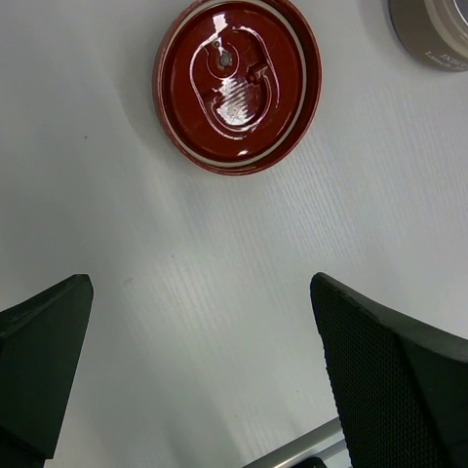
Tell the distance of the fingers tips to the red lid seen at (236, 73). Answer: Approximately 16.7 centimeters.
